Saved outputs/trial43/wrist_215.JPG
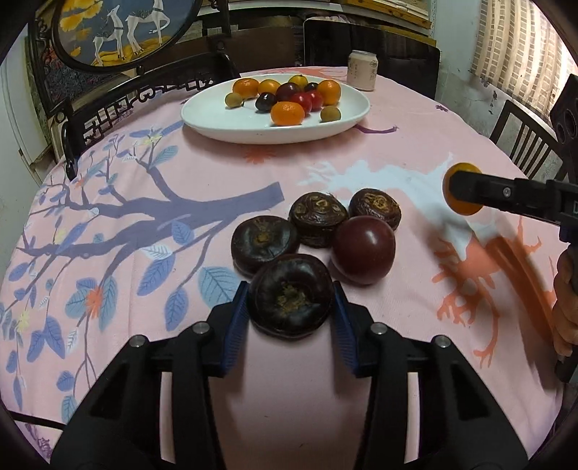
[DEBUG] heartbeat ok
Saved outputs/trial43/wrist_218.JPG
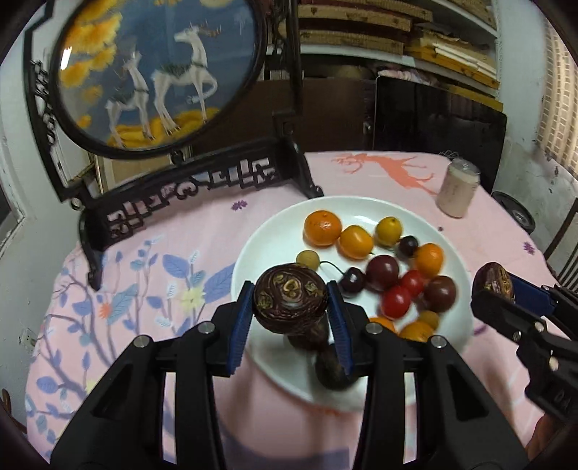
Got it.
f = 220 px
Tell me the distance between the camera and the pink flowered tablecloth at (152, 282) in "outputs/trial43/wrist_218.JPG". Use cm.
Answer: 23.4
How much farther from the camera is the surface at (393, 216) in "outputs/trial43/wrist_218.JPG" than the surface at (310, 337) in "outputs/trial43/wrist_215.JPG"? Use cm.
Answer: 16.6
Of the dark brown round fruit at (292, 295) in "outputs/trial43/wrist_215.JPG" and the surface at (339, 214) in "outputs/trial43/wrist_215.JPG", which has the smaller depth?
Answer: dark brown round fruit at (292, 295) in "outputs/trial43/wrist_215.JPG"
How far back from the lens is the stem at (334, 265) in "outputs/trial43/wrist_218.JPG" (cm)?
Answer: 24.4
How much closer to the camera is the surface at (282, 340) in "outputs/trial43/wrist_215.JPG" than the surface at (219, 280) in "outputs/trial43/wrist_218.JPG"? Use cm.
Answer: 12.8
